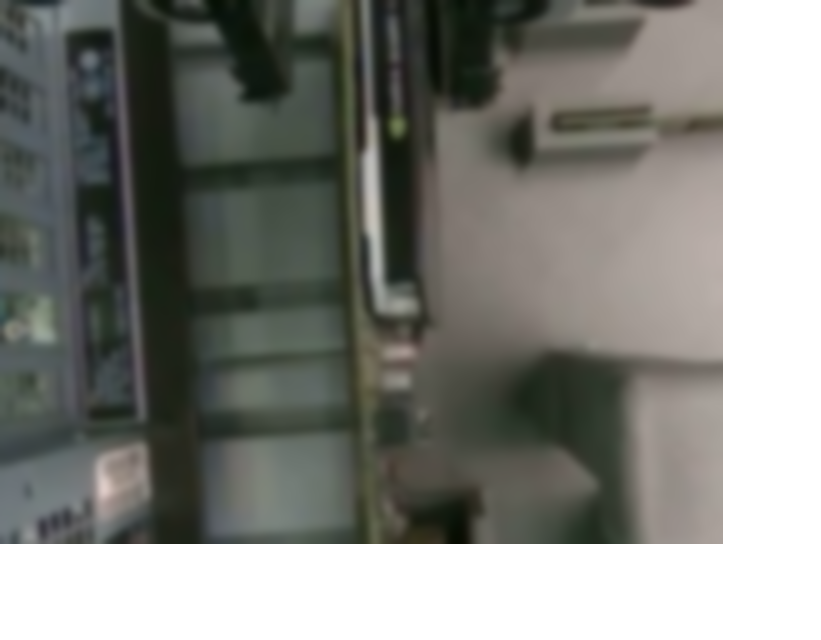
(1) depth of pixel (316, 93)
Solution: 27.8 cm.
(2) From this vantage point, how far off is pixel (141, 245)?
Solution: 26.2 cm.
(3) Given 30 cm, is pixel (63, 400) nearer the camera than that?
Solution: Yes.
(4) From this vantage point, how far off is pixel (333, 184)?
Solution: 27.6 cm.
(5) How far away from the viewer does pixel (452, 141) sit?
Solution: 26.8 cm.
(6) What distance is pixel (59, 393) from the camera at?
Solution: 24.9 cm.
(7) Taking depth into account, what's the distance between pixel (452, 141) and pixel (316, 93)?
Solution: 4.7 cm.
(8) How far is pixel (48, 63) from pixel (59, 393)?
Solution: 9.8 cm.
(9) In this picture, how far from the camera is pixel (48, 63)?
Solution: 26.1 cm.
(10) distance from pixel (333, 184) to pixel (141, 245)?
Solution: 6.2 cm.
